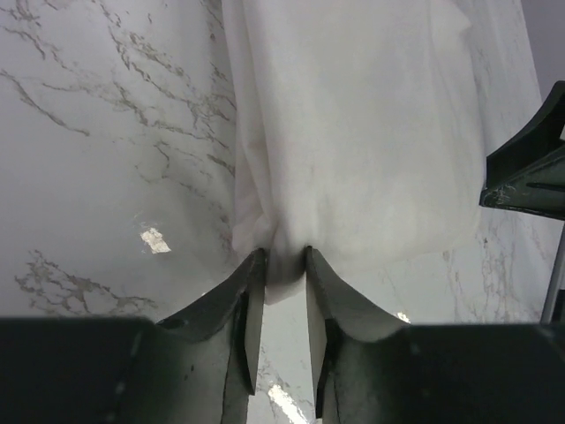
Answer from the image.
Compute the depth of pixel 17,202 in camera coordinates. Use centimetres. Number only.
11.3
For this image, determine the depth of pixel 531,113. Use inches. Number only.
20.5
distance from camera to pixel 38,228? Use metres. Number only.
0.117
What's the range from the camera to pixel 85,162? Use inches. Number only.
5.0
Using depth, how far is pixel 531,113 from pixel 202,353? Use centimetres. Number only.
63.4
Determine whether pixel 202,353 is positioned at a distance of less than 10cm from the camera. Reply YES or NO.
YES
